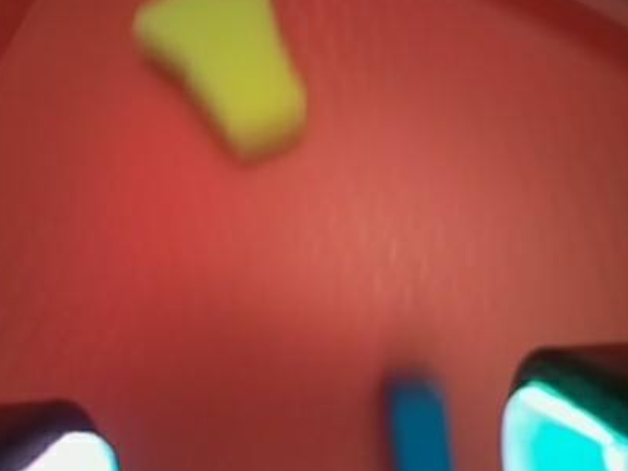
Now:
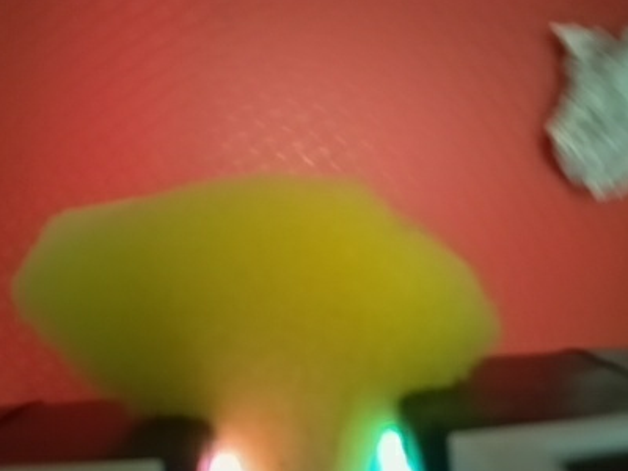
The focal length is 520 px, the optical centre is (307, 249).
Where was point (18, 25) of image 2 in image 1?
[110, 45]
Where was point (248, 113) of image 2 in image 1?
[321, 202]
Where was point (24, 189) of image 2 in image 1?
[58, 214]
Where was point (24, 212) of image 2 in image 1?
[49, 239]
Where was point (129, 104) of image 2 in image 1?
[195, 157]
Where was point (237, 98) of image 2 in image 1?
[314, 182]
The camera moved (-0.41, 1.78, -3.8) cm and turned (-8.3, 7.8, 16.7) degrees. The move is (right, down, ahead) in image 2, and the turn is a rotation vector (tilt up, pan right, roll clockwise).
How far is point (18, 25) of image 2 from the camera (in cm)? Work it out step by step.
Match in image 1: (110, 45)
Lens distortion: too large to triangulate
Depth ≈ 22.0 cm
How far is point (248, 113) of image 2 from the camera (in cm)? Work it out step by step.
Match in image 1: (321, 202)
Lens distortion: small
Corrected for the turn = (321, 202) rotated by (8.3, -7.8, -16.7) degrees = (225, 133)
Shift in x = 225 - 248 = -23 px
Pixels from centre = 225 - 307 = -82 px
Depth = (focal length · move right - pixels from centre · move ahead) / shift = (520 · (-0.41) - (-82) · (-3.8)) / (-23) = (-213.2 - 311.6) / (-23) = -524.8 / (-23) = 22.8 cm
